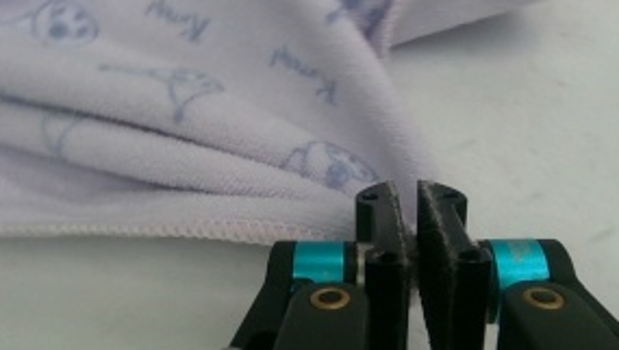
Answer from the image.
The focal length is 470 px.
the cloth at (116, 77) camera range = 11.6 cm
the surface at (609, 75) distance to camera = 16.1 cm
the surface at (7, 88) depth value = 11.9 cm
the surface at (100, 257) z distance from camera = 13.6 cm
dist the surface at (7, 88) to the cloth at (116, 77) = 2.6 cm
